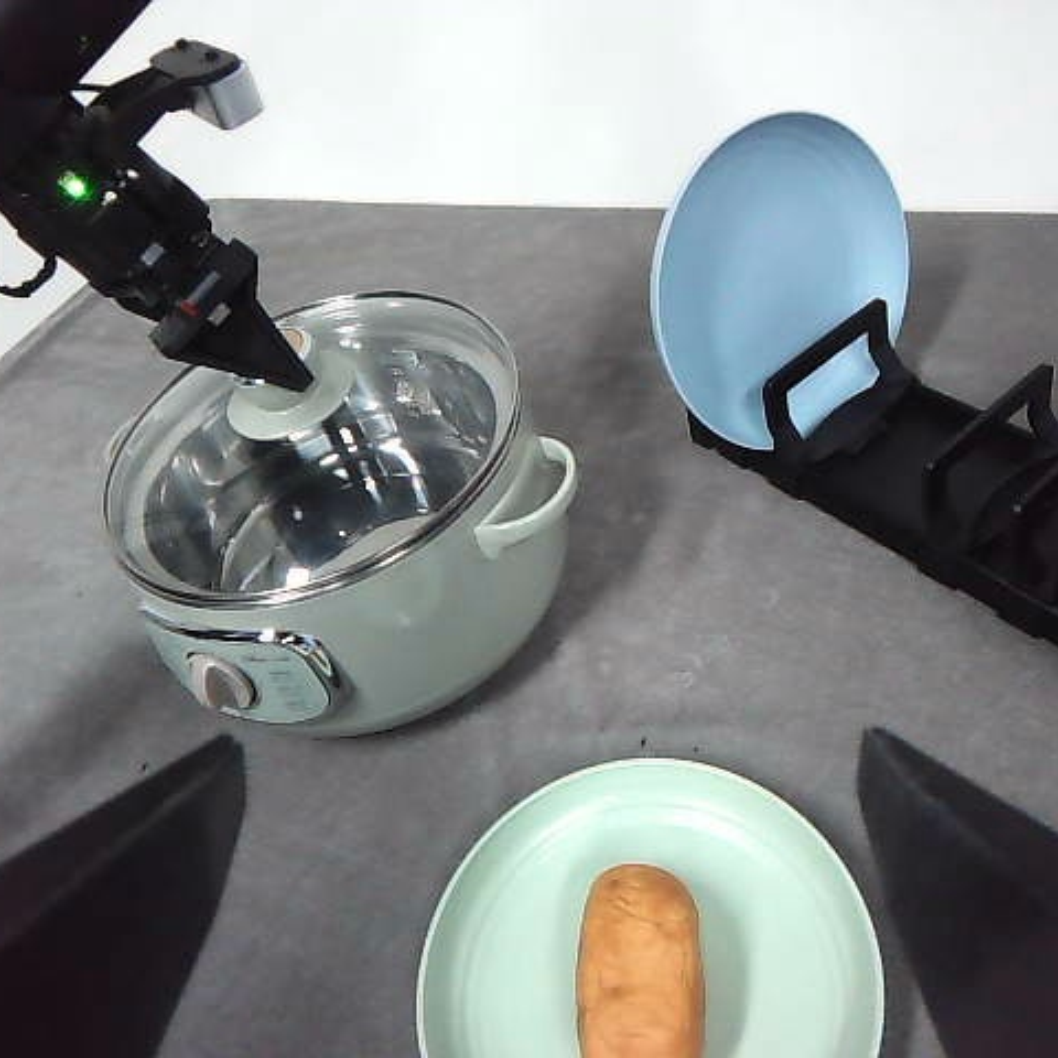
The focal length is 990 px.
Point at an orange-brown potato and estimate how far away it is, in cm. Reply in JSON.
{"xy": [638, 962], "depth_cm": 40.5}
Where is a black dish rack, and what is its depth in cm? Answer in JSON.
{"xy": [973, 497], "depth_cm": 58.1}
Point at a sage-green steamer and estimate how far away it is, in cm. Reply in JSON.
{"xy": [422, 642], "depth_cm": 50.9}
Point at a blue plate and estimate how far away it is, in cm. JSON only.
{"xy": [774, 241], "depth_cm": 62.2}
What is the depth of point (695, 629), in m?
0.579
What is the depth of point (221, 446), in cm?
61.6
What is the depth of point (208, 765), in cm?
11.5
